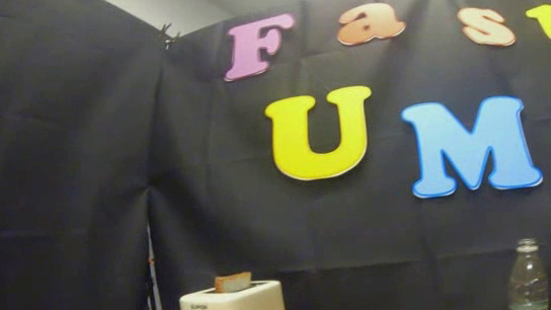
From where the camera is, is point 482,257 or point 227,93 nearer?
point 482,257

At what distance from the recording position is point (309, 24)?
3.599ft

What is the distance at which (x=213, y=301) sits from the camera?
1.444 feet

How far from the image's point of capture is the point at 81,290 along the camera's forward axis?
717mm

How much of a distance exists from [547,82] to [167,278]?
1263 millimetres

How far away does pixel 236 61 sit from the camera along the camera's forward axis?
1116 millimetres

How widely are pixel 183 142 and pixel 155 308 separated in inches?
23.05

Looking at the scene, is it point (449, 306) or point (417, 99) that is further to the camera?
point (417, 99)

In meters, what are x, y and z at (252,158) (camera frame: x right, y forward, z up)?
(-0.063, 0.930, -0.009)

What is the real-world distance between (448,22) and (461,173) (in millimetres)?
601

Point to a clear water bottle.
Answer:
[528,308]

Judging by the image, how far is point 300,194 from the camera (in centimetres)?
83.6

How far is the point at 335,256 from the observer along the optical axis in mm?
738

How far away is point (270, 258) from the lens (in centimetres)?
79.4

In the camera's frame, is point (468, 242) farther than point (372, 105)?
No

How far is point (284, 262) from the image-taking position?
77.9 centimetres

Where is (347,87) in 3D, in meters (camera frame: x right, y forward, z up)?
(0.190, 0.912, 0.224)

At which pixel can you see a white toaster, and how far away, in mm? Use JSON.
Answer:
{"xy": [254, 303], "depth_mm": 489}

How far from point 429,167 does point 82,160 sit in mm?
929
